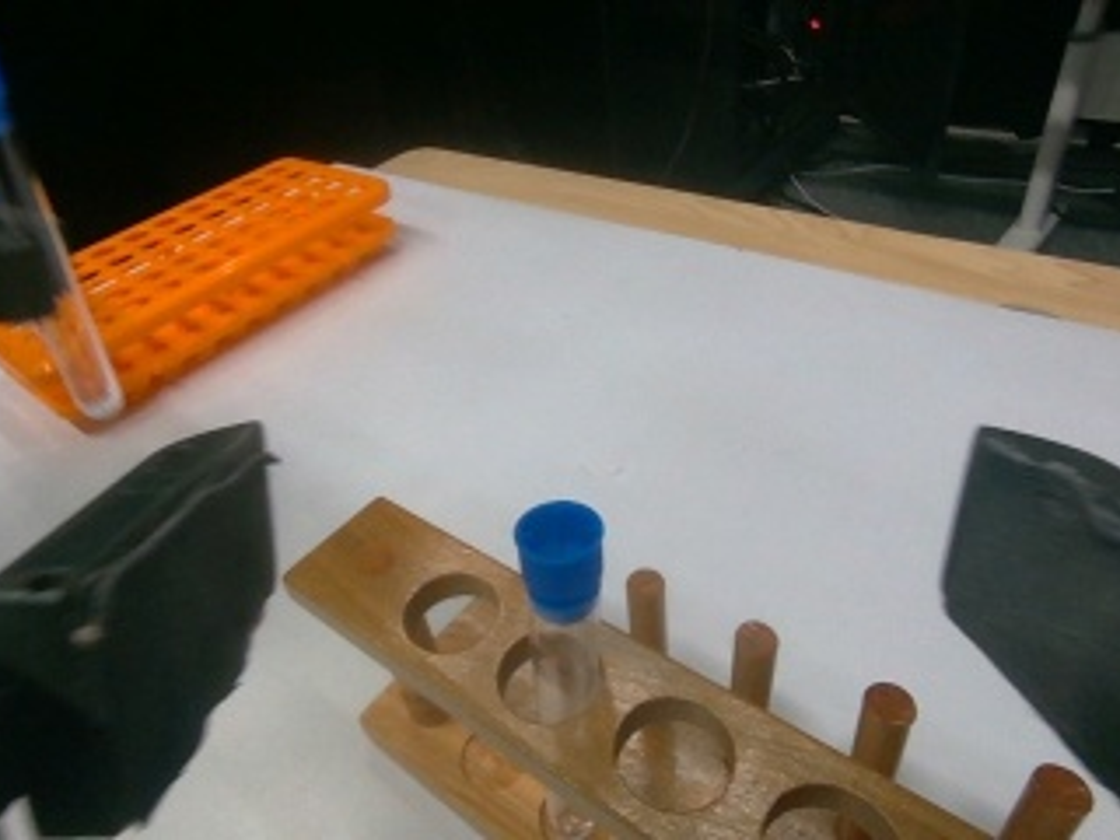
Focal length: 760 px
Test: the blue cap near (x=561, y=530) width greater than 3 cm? Nope
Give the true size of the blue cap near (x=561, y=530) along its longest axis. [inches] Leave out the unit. 0.9
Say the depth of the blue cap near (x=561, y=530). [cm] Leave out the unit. 13.8
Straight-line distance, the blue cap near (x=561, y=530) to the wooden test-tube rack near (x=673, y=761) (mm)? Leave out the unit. 63
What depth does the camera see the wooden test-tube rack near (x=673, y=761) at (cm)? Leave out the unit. 16.1
